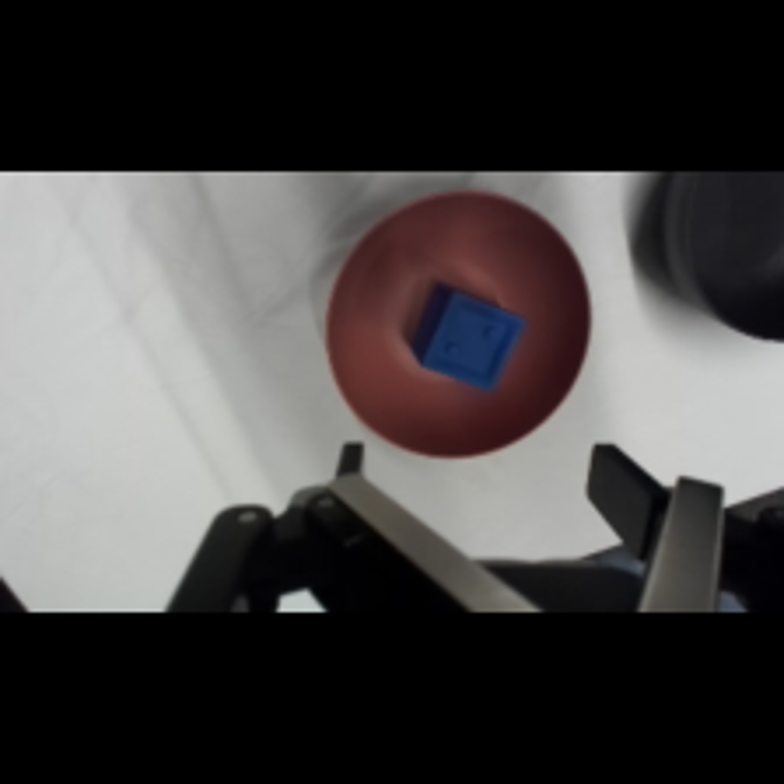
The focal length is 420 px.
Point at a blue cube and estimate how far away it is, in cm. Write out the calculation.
Location: (470, 337)
Edge pixels: (448, 371), (483, 302)
Size in the image = √((483 - 448)² + (371 - 302)²) = 77 px
Actual size ≈ 5.2 cm
Distance = focal length × actual size / size in the image = 420 × 5.2 / 77 = 28.4 cm
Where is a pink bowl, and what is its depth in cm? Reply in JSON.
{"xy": [376, 358], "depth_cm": 32.9}
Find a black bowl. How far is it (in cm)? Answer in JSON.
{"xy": [722, 246], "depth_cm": 32.4}
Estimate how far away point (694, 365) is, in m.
0.355
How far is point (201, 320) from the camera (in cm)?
32.0
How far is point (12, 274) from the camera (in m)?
0.303
